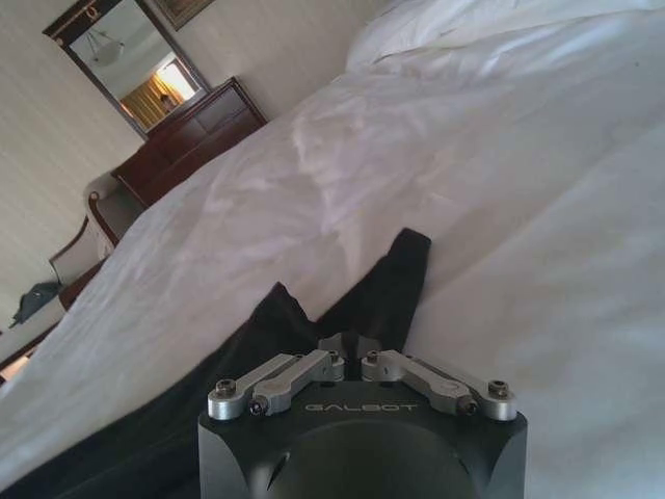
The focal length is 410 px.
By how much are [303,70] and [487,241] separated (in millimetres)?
3420

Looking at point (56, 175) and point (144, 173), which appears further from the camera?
point (56, 175)

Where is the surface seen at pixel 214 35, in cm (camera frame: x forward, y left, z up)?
(313.6, 88.4, 168.8)

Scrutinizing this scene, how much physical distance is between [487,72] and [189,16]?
3.20m

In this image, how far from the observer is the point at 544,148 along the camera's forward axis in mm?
293

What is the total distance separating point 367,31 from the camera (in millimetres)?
1245

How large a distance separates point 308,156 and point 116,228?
2707 millimetres

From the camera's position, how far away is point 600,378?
162mm

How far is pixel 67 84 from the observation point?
10.253ft

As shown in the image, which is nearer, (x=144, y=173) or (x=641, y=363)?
(x=641, y=363)

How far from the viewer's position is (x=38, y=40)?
117.60 inches

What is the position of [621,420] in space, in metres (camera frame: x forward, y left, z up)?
(0.147, -0.107, -0.061)

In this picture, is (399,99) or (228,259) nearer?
(228,259)

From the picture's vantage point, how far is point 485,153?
345mm

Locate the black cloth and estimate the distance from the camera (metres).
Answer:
[386, 281], 0.288 metres

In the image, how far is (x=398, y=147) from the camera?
0.52 m

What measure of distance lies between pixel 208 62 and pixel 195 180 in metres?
2.25

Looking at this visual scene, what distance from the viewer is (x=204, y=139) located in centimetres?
300.1
